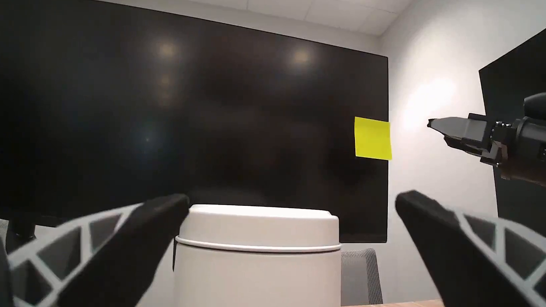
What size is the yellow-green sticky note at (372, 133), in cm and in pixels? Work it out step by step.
True size ≈ 7.2 cm
Edge pixels: (372, 119), (372, 157)
Size in the image = 157 - 119 = 38 px
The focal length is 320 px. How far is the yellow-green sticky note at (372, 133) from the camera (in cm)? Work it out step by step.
Depth = focal length · true size / size in the image = 320 · 7.2 / 38 = 60.6 cm
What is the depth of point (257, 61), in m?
0.562
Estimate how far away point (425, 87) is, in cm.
261.1
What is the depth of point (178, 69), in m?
0.516
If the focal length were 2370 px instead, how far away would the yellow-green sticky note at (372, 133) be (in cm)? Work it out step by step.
Depth = focal length · true size / size in the image = 2370 · 7.2 / 38 = 449.1 cm
